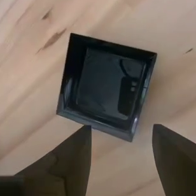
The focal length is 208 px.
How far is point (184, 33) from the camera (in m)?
0.133
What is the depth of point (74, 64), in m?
0.152
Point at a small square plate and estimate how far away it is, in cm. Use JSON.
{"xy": [105, 86], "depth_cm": 15.2}
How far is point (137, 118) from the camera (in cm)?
14.5
